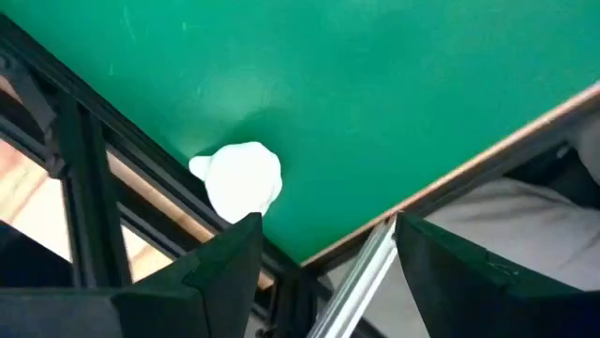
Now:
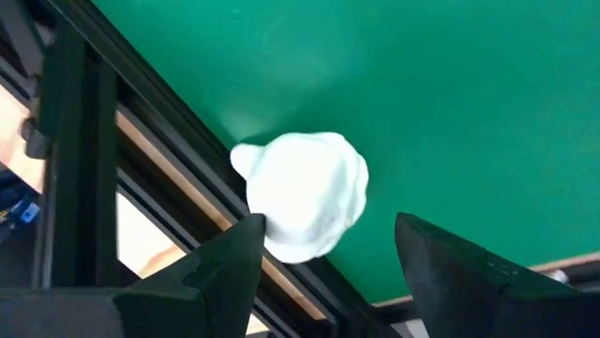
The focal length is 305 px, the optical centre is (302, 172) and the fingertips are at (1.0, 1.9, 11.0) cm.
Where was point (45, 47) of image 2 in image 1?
[54, 109]
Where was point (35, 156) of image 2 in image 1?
[56, 176]
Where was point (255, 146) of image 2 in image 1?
[205, 157]
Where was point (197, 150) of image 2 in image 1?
[164, 168]
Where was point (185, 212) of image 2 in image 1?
[157, 218]
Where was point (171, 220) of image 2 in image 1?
[147, 225]
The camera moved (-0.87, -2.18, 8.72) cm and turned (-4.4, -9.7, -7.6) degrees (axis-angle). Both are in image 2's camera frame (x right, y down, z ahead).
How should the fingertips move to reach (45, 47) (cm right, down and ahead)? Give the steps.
In image 1: (54, 109)
Lens distortion: small
With the camera's turn undone = (54, 109) rotated by (4.4, 9.7, 7.6) degrees = (136, 66)
Shift in x = 136 − 45 = 91 px
Pixels from centre = 136 − 302 = -166 px
Depth = (focal length × move right − pixels from centre × move ahead) / shift = (305 × (-0.87) − (-166) × 8.72) / 91 = (-265.35 − (-1447.52)) / 91 = 1182.17 / 91 = 13.0 cm
Right of the camera ≈ -11.1 cm
Down from the camera ≈ -5.4 cm
From the fingertips = (right, down, depth) − fingertips = (-11.1, -5.4, 13.0) − (1.0, 1.9, 11.0) = (-12.1, -7.3, 2.0) cm
If I closed now, would that point be between the fingertips? no
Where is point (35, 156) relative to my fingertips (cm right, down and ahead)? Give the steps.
In image 1: (56, 176)
Lens distortion: small
With the camera's turn undone = (56, 176) rotated by (4.4, 9.7, 7.6) degrees = (133, 127)
Shift in x = 133 − 35 = 98 px
Pixels from centre = 133 − 302 = -169 px
Depth = (focal length × move right − pixels from centre × move ahead) / shift = (305 × (-0.87) − (-169) × 8.72) / 98 = (-265.35 − (-1473.68)) / 98 = 1208.33 / 98 = 12.3 cm
Right of the camera ≈ -11.0 cm
Down from the camera ≈ -0.6 cm
From the fingertips = (right, down, depth) − fingertips = (-11.0, -0.6, 12.3) − (1.0, 1.9, 11.0) = (-12.0, -2.5, 1.3) cm
If I closed now, would that point be between the fingertips? no
